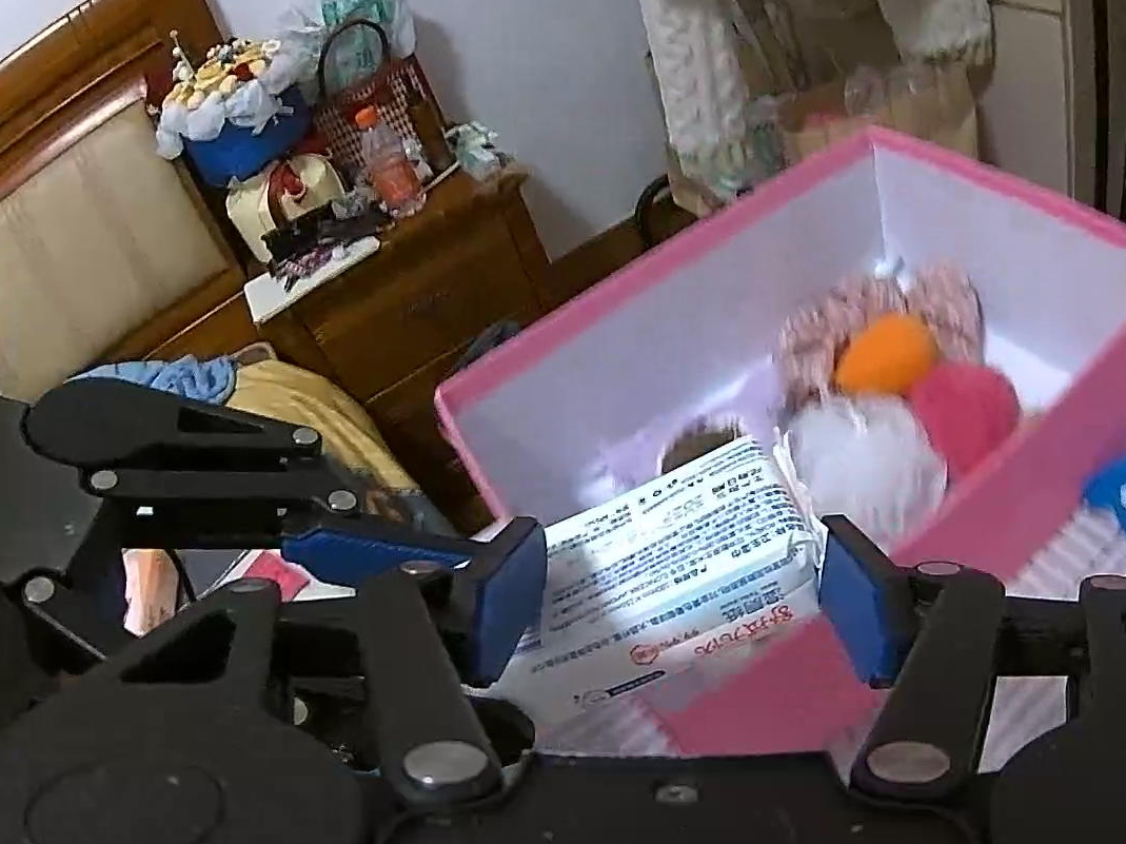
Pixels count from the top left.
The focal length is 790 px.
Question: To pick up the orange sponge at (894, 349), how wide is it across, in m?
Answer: 0.049 m

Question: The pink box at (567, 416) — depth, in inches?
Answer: 15.3 in

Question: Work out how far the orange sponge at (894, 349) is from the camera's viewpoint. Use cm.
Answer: 36.5 cm

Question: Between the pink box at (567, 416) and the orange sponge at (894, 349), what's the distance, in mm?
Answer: 164 mm

